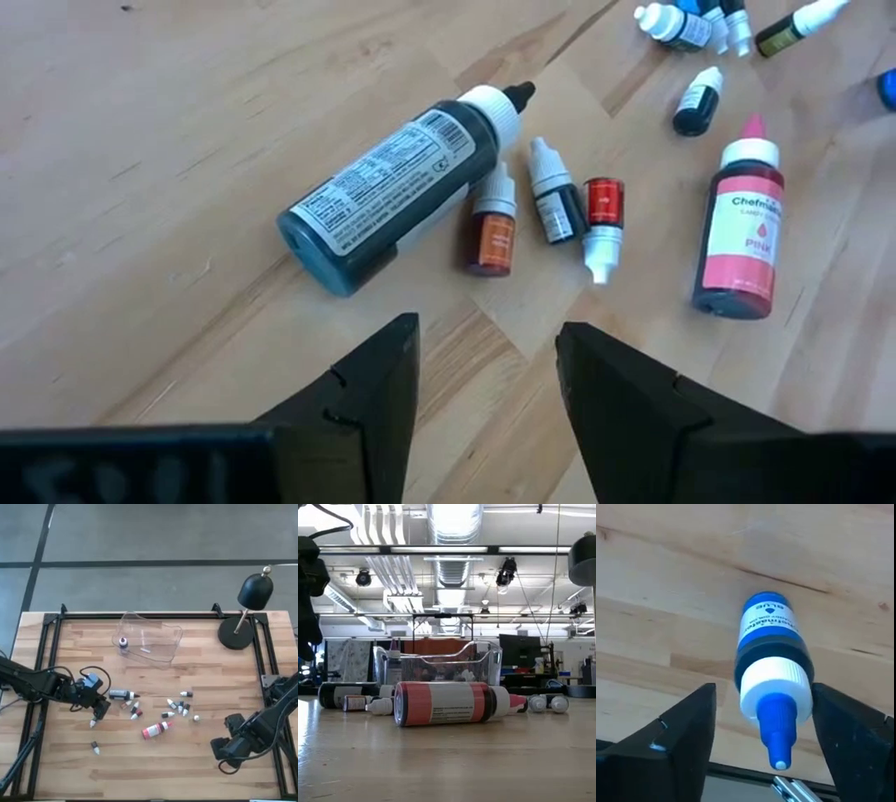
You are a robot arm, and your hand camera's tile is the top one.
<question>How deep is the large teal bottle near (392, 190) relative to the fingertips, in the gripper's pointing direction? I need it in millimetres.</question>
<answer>about 57 millimetres</answer>
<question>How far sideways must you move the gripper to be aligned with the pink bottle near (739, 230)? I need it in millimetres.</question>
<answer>right by 139 millimetres</answer>
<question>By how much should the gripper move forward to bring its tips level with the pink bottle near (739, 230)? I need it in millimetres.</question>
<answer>about 129 millimetres</answer>
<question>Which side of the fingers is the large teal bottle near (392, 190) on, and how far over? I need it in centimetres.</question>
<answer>left by 3.0 centimetres</answer>
